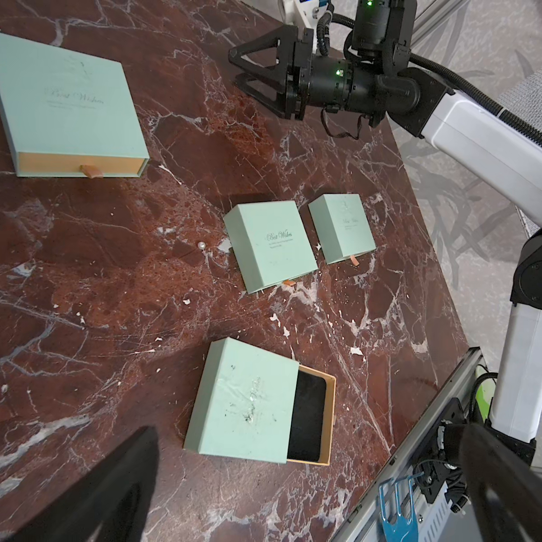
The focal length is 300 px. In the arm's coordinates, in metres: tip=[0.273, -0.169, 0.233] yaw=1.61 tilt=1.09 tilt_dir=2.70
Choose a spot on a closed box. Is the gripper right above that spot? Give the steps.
Closed box: at (271, 247)
Going straight down, the gripper lands at: (126, 429)
Error right in the picture ≈ 0.101 m
Error up in the picture ≈ 0.176 m
Picture right, in the arm's axes = (cos(yaw), sin(yaw)) = (cos(1.61), sin(1.61)) = (-0.039, 0.999)
Picture up, in the arm's axes = (-sin(yaw), cos(yaw)) = (-0.999, -0.039)
Move = error right * picture right + error up * picture up = 0.101 * (-0.039, 0.999) + 0.176 * (-0.999, -0.039) = (-0.180, 0.094) m
Target = tip + move = (0.273, -0.169) + (-0.180, 0.094) = (0.093, -0.075) m
Distance to move = sqrt((-0.180)^2 + 0.094^2) = 0.203 m
Lined up (within 0.02 m)? 0.203 >= 0.02, so no
